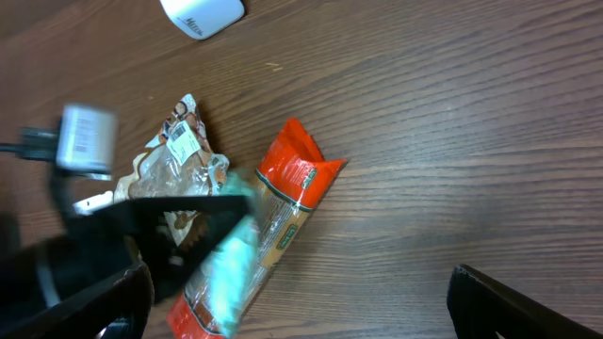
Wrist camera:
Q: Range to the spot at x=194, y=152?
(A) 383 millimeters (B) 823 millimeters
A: (A)
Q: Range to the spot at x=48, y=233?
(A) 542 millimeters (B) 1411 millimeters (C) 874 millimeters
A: (A)
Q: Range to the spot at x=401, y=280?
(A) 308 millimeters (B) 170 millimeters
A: (A)
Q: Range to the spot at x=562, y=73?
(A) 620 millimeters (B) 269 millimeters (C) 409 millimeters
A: (B)
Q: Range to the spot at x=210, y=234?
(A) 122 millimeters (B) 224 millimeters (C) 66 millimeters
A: (B)
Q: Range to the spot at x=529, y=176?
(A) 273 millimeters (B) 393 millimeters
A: (A)
